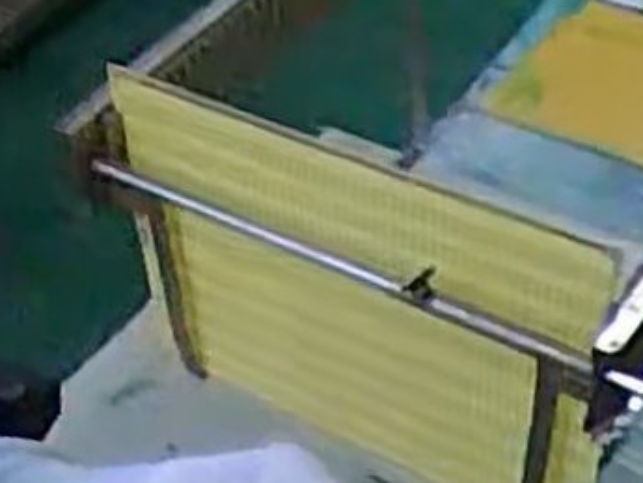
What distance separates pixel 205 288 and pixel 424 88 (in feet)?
1.282

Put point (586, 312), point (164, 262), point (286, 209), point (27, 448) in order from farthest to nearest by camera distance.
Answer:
point (164, 262) → point (286, 209) → point (586, 312) → point (27, 448)

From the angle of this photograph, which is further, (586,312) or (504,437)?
(504,437)

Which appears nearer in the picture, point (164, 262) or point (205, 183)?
point (205, 183)

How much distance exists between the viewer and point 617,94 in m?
1.636

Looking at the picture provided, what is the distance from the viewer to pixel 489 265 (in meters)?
0.929

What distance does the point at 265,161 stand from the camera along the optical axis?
1003 millimetres

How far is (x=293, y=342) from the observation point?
3.723ft

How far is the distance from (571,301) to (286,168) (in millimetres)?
227

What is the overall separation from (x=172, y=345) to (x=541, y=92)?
64.1cm

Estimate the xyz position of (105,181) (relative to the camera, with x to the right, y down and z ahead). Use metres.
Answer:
(-0.163, -0.045, 1.085)

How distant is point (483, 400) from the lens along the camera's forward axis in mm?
1024

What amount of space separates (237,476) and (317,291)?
64.8 centimetres

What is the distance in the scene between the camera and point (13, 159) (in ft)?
5.065

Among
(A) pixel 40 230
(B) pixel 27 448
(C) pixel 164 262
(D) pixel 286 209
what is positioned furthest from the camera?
(A) pixel 40 230

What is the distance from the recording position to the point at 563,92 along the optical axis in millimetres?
1687

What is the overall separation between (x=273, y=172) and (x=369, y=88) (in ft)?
1.607

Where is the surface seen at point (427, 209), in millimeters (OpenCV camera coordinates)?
(71, -21, 933)

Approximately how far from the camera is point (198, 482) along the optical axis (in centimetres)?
42.7

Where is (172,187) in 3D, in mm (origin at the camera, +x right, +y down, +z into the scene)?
(-111, -40, 1067)

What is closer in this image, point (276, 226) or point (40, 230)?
point (276, 226)

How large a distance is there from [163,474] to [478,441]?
25.43 inches

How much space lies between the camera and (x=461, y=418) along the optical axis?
1.051m
